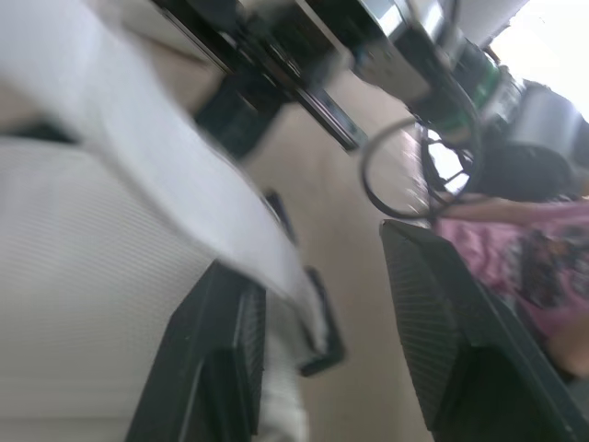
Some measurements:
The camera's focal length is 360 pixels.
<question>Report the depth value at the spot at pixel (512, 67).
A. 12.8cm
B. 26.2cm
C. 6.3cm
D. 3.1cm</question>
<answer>B.</answer>
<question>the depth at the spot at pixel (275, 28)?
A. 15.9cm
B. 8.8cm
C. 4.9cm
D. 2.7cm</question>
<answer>A.</answer>
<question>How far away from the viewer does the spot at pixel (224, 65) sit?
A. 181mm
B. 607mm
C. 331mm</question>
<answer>A.</answer>
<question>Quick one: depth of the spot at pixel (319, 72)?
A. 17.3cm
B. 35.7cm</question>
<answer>A.</answer>
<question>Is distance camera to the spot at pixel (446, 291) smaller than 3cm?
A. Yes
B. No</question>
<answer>B.</answer>
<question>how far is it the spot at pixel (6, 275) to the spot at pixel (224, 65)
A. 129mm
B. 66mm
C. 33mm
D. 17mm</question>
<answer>A.</answer>
